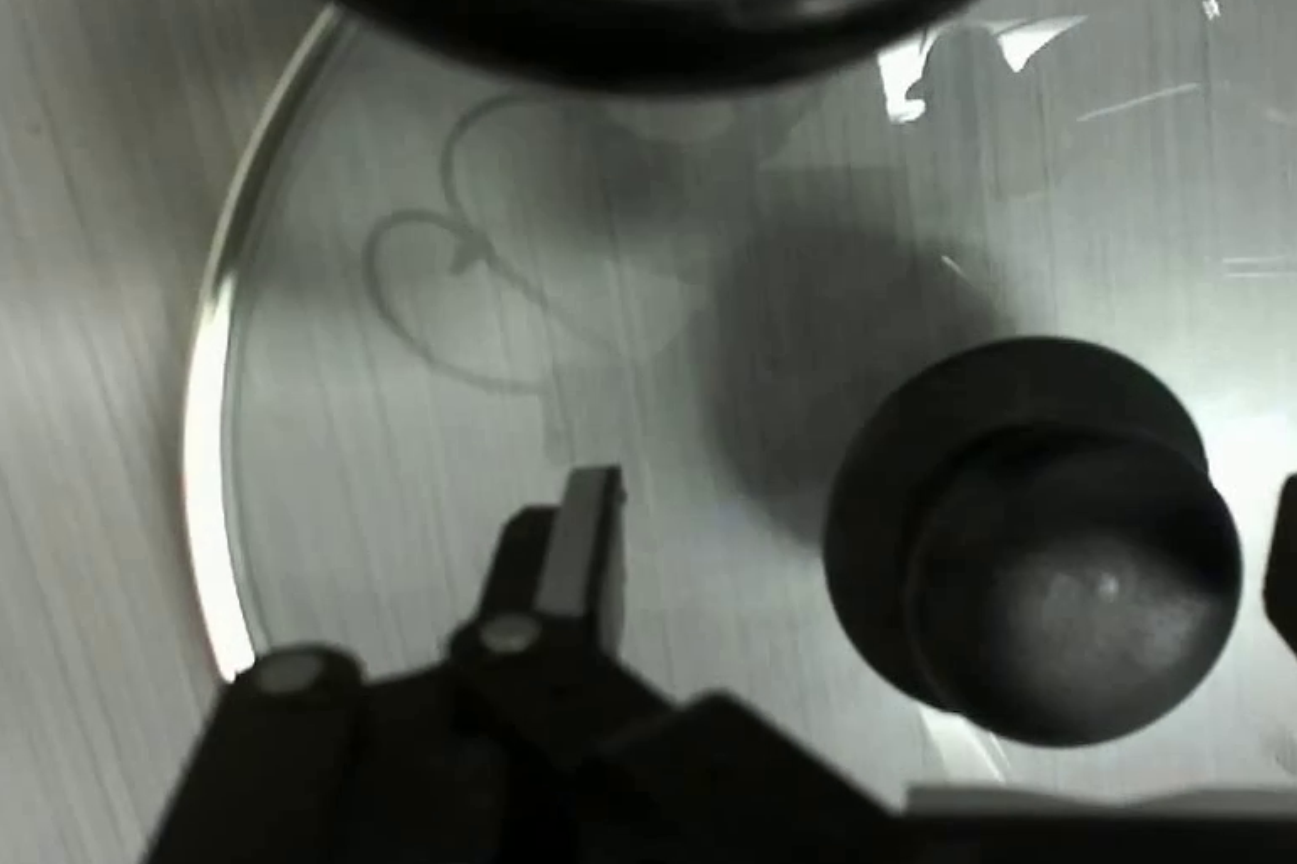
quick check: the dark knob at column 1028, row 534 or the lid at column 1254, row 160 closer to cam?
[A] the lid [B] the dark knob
B
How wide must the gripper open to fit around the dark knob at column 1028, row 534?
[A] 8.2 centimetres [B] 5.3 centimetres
B
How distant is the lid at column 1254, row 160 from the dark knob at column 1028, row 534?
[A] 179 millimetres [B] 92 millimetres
B
